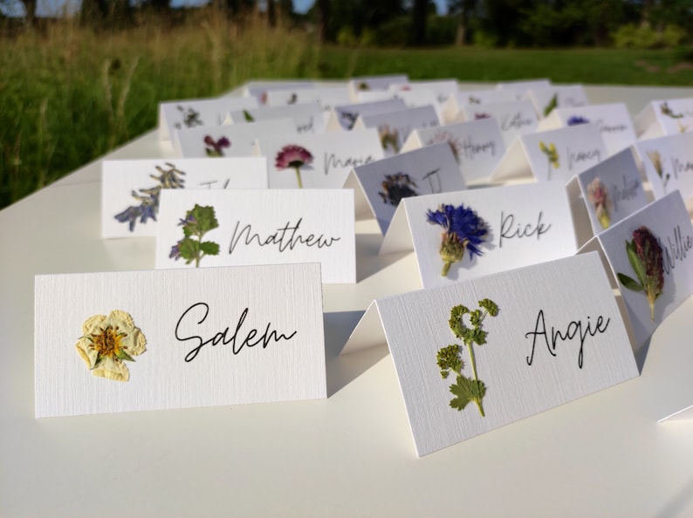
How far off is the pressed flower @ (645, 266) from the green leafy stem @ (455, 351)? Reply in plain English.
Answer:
It's about 11.5 centimetres.
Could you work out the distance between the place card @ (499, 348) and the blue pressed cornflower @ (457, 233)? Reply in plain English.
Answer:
Estimated: 9.8 centimetres.
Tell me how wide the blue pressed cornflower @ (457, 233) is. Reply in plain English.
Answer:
Just about 2.3 centimetres.
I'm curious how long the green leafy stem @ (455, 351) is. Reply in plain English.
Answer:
3.8 centimetres or so.
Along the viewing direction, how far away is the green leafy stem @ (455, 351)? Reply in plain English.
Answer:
Roughly 41.6 centimetres from the viewpoint.
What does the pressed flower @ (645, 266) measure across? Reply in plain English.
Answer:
Just about 1.9 centimetres.
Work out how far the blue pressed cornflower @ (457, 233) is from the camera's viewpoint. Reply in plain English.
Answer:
About 51.2 centimetres from the camera.
